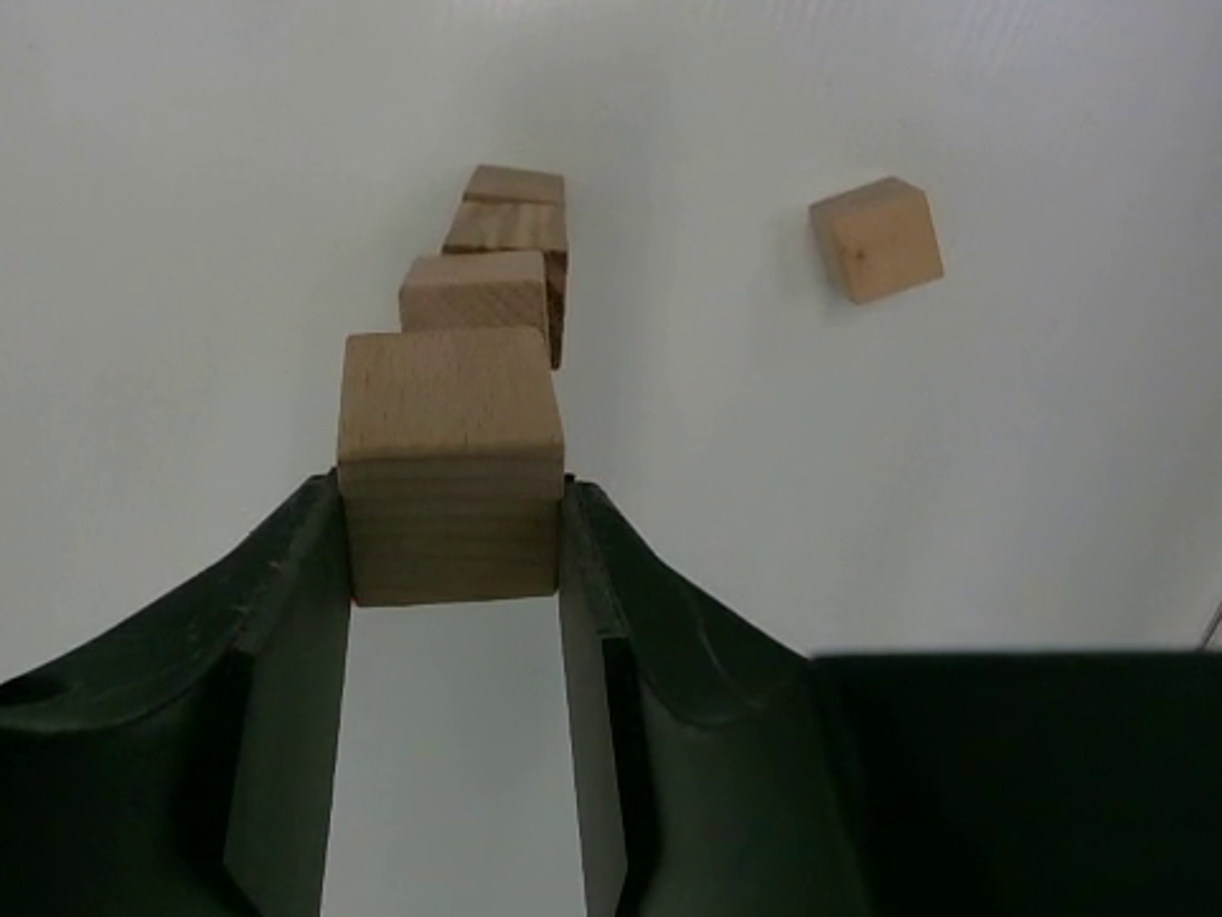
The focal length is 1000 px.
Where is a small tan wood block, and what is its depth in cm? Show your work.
Pixel: (880, 245)
Edge pixels: (824, 258), (930, 222)
Span in pixels = √((930 − 824)² + (258 − 222)²) = 112 px
True span ≈ 3.3 cm
Depth = focal length × true span / span in pixels = 1000 × 3.3 / 112 = 29.5 cm
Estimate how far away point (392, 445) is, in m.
0.136
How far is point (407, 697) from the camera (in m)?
0.414
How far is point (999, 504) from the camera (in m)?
0.372
